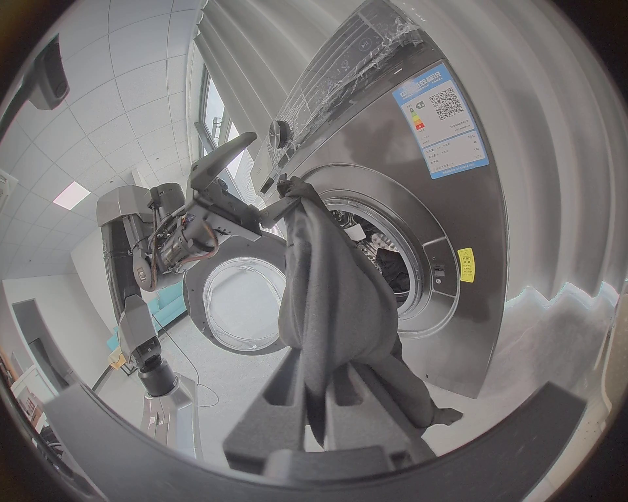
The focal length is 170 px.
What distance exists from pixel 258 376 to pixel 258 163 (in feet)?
3.220

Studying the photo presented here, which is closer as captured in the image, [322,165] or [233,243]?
[322,165]

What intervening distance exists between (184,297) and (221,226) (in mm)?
462

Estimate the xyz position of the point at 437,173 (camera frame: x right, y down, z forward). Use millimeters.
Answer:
(138, -86, 154)

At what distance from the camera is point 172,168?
8.666 feet

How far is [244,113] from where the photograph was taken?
902mm

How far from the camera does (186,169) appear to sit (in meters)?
2.974

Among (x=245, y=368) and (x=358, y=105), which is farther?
(x=245, y=368)

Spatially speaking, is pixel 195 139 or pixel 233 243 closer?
pixel 233 243

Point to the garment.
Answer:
(327, 288)

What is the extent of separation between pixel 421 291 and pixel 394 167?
21.8cm

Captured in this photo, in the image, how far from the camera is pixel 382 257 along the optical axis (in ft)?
1.780

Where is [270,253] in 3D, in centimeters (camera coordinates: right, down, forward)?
(-13.4, 0.9, 50.5)

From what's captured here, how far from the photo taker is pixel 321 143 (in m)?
0.251

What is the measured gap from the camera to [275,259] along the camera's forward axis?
0.511 metres

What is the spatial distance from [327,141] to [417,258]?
0.772 feet

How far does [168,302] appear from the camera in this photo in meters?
2.659

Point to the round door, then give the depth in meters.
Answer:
(242, 301), 0.504 meters

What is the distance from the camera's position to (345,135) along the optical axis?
8.34 inches
